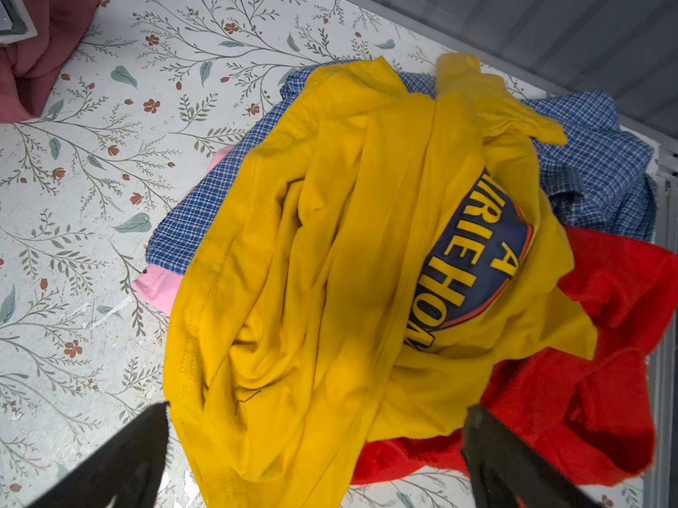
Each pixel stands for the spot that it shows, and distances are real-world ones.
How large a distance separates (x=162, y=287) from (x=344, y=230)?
17.8 cm

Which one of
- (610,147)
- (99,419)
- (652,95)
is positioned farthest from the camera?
(652,95)

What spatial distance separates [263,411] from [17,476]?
0.689ft

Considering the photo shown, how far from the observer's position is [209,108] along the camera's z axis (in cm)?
31.8

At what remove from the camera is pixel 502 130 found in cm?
26.4

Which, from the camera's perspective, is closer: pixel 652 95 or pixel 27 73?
pixel 27 73

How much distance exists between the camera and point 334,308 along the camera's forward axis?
0.20 meters

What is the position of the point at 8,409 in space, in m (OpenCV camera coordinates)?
(-0.272, 0.120, 0.226)

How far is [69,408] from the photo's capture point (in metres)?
0.23

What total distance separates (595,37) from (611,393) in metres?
0.39

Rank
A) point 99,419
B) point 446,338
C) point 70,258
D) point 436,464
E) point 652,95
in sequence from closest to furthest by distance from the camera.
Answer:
point 446,338, point 436,464, point 99,419, point 70,258, point 652,95

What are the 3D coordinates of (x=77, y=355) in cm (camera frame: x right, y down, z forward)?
(-22.8, 8.3, 24.4)

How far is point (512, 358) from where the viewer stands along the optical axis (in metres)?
0.22

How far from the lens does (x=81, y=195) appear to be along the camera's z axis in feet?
0.90

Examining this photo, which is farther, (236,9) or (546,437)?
(236,9)

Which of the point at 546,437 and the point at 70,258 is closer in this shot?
the point at 546,437

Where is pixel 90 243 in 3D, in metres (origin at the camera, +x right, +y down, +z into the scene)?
(-0.236, -0.010, 0.265)

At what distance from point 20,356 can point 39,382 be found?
27 millimetres

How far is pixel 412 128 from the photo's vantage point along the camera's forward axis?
0.21 m

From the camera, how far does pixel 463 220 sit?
0.20m

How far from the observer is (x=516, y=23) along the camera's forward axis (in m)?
0.40

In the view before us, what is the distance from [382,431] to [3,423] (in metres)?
0.30

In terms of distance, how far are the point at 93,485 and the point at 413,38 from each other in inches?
18.75
